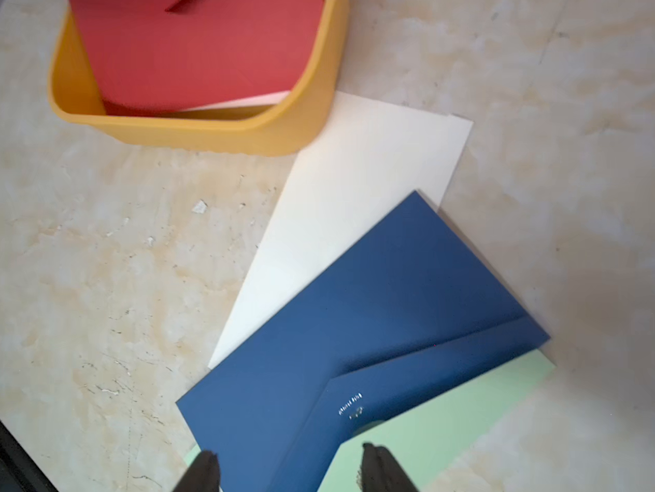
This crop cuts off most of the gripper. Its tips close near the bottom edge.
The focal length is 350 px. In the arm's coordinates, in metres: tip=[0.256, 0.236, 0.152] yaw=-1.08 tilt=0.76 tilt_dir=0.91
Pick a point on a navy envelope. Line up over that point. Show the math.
Navy envelope: pixel (408, 292)
Spot straight below the gripper: (368, 403)
Offset right in the image ≈ 0.026 m
Offset up in the image ≈ 0.063 m
Image right, in the arm's axes = (cos(yaw), sin(yaw)) = (cos(-1.08), sin(-1.08)) = (0.471, -0.882)
Image up, in the arm's axes = (-sin(yaw), cos(yaw)) = (0.882, 0.471)
Move = offset right · image right + offset up · image up = 0.026 · (0.471, -0.882) + 0.063 · (0.882, 0.471) = (0.068, 0.007) m
Goal = tip + move = (0.256, 0.236) + (0.068, 0.007) = (0.324, 0.243) m
Distance to move = √(0.068² + 0.007²) = 0.068 m
Already lined up (within 0.02 m)? 0.068 ≥ 0.02, so no
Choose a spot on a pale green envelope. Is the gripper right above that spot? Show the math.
Pale green envelope: pixel (429, 433)
Spot straight below the gripper: (368, 403)
Offset right in the image ≈ 0.033 m
Offset up in the image ≈ -0.015 m
Image right, in the arm's axes = (cos(yaw), sin(yaw)) = (cos(-1.08), sin(-1.08)) = (0.471, -0.882)
Image up, in the arm's axes = (-sin(yaw), cos(yaw)) = (0.882, 0.471)
Move = offset right · image right + offset up · image up = 0.033 · (0.471, -0.882) + (-0.015) · (0.882, 0.471) = (0.002, -0.036) m
Goal = tip + move = (0.256, 0.236) + (0.002, -0.036) = (0.258, 0.200) m
Distance to move = √(0.002² + (-0.036)²) = 0.036 m
Lined up (within 0.02 m)? 0.036 ≥ 0.02, so no
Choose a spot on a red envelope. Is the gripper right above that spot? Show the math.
Red envelope: pixel (197, 41)
Spot straight below the gripper: (368, 403)
Offset right in the image ≈ -0.108 m
Offset up in the image ≈ 0.237 m
Image right, in the arm's axes = (cos(yaw), sin(yaw)) = (cos(-1.08), sin(-1.08)) = (0.471, -0.882)
Image up, in the arm's axes = (-sin(yaw), cos(yaw)) = (0.882, 0.471)
Move = offset right · image right + offset up · image up = -0.108 · (0.471, -0.882) + 0.237 · (0.882, 0.471) = (0.158, 0.207) m
Goal = tip + move = (0.256, 0.236) + (0.158, 0.207) = (0.414, 0.443) m
Distance to move = √(0.158² + 0.207²) = 0.260 m
Lined up (within 0.02 m)? 0.260 ≥ 0.02, so no
